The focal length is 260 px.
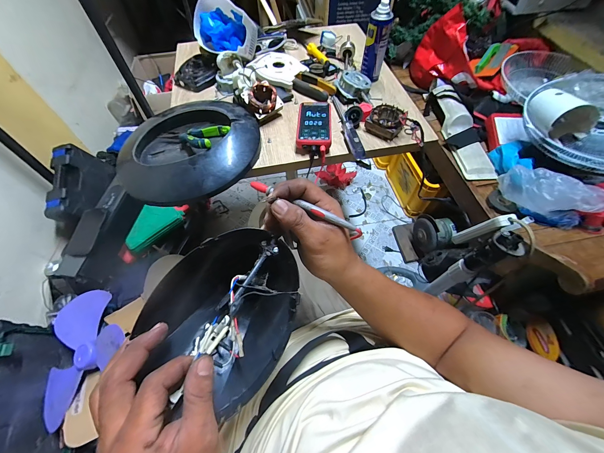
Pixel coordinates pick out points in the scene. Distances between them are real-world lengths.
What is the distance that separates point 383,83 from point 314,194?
1.809ft

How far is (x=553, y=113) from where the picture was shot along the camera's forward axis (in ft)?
2.453

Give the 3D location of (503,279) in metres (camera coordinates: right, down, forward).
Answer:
(0.718, 0.190, 0.912)

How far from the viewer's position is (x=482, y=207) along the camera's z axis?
2.983 feet

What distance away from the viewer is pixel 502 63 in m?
1.073

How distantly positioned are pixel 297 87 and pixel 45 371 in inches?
44.05

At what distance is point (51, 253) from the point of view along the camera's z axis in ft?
3.376

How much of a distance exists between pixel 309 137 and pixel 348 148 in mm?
89

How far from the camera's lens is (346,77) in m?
0.622

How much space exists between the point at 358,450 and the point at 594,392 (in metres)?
0.211

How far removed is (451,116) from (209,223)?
116.3cm

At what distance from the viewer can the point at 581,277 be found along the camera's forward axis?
0.629m

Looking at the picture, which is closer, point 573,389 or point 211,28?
point 573,389

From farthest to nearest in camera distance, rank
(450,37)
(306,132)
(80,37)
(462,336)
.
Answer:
(80,37)
(450,37)
(306,132)
(462,336)

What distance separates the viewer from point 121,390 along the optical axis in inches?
8.23

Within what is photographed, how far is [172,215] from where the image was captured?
1.020m

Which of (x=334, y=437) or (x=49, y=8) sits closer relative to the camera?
(x=334, y=437)

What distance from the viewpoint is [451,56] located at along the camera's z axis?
3.500 feet

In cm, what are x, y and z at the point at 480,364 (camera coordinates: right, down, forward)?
(20.7, 16.0, 29.6)

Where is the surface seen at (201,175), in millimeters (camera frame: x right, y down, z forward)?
(-194, -98, 491)

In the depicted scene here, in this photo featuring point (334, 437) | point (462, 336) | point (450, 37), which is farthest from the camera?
point (450, 37)

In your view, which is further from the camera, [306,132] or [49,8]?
[49,8]

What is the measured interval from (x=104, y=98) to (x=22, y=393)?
59.87 inches
